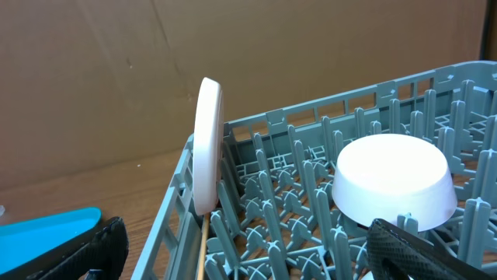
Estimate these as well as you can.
Exercise: find the lateral displacement from the fingertips to the white bowl at 392,182. Roughly is fine.
Answer: Right by 13 centimetres.
How far forward must the end effector still travel before its fingertips draw even with the white bowl at 392,182? Roughly is fine.
Answer: 12 centimetres.
